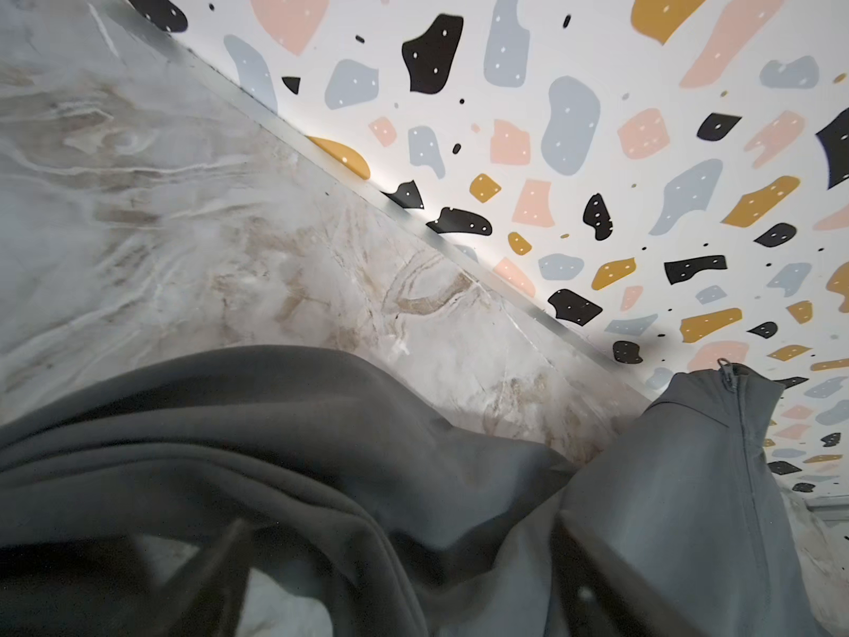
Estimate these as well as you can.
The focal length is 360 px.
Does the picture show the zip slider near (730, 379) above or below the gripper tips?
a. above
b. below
a. above
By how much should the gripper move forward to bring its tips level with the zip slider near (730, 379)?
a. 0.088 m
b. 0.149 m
b. 0.149 m
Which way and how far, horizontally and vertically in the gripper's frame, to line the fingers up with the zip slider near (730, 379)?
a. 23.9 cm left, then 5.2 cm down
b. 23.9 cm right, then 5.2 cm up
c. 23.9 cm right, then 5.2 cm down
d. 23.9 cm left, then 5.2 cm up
c. 23.9 cm right, then 5.2 cm down
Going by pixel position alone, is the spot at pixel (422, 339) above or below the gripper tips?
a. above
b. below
a. above
